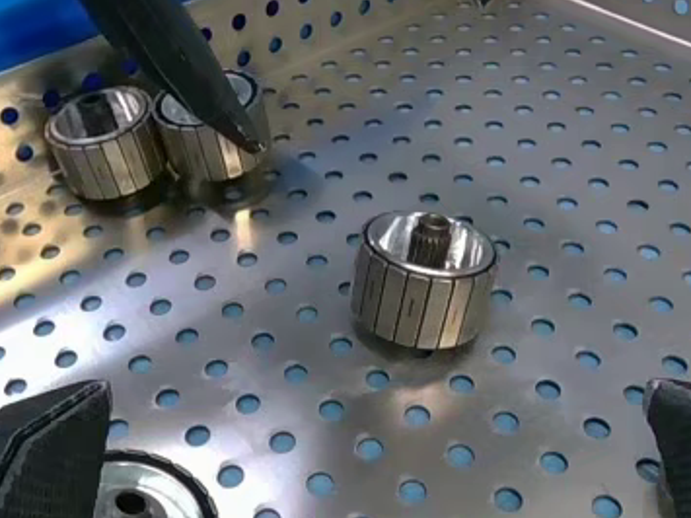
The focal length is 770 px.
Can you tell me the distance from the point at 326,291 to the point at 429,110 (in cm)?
10.1

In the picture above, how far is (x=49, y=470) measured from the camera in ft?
0.248

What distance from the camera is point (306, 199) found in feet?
0.839

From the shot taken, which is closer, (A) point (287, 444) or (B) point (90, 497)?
(B) point (90, 497)

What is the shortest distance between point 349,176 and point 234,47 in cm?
7.7

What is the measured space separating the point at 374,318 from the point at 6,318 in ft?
0.358

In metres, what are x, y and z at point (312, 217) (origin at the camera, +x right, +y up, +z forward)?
(-0.011, 0.013, 0.249)

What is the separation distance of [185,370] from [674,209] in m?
0.156

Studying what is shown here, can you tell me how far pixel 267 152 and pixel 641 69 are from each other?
0.482 feet

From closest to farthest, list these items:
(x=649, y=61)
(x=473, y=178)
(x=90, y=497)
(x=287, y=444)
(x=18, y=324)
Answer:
1. (x=90, y=497)
2. (x=287, y=444)
3. (x=18, y=324)
4. (x=473, y=178)
5. (x=649, y=61)

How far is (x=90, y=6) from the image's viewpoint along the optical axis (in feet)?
0.577

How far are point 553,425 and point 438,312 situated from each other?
38 millimetres

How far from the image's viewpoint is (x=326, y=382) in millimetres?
197

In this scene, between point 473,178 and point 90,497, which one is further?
point 473,178

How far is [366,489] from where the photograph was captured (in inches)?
6.80

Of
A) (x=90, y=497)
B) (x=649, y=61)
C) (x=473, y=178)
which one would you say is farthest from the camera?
(x=649, y=61)

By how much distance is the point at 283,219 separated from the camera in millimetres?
248

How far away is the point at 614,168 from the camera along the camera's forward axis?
0.261 metres

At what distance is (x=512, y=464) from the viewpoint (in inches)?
6.97

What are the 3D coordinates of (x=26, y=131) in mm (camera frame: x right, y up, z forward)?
(-110, 44, 259)

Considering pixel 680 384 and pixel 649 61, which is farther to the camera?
pixel 649 61

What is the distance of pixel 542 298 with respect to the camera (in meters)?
0.217

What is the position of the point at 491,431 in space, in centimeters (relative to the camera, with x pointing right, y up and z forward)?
(3.5, -4.2, 18.4)
